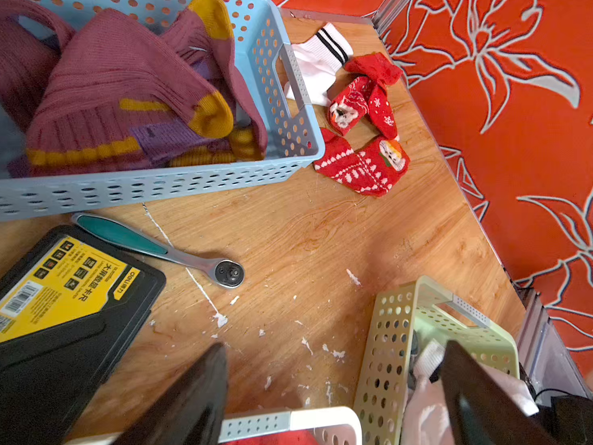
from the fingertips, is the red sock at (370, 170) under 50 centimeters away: yes
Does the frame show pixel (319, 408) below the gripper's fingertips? Yes.
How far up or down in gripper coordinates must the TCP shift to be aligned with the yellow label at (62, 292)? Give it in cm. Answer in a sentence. Go 5.4 centimeters down.
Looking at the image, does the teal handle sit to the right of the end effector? no
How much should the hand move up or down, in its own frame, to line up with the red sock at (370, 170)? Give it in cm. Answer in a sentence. The gripper should go 6.7 centimeters down.
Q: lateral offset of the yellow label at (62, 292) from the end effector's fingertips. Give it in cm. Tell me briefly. 19.5 centimeters to the left, more or less.
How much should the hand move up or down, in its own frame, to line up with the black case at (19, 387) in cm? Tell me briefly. 8.7 centimeters down.
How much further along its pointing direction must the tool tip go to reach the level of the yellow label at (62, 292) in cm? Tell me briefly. Something like 8.3 centimeters.
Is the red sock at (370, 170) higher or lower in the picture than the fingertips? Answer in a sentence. The red sock at (370, 170) is higher in the picture.
